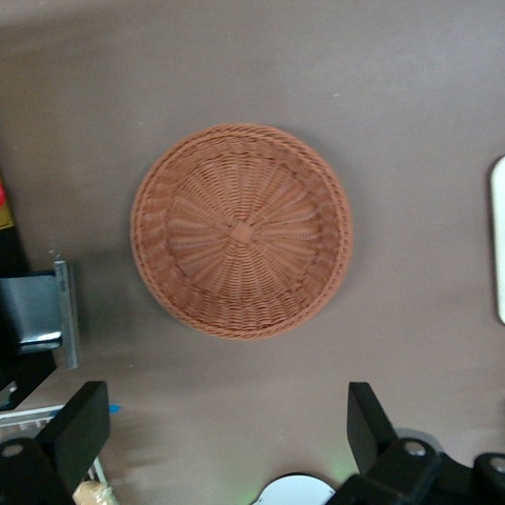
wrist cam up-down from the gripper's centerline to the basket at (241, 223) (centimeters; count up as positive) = +3
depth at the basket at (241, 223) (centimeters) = 57
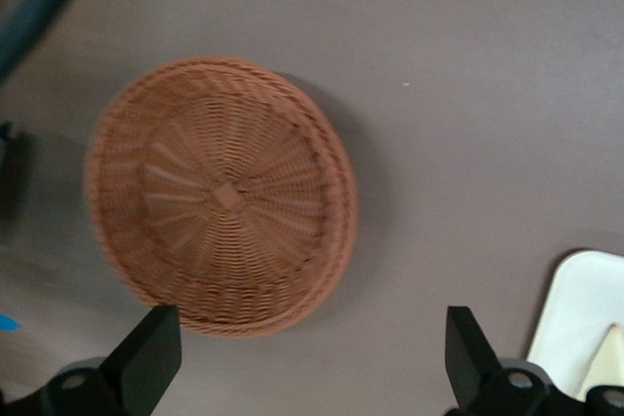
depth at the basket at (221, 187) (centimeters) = 49
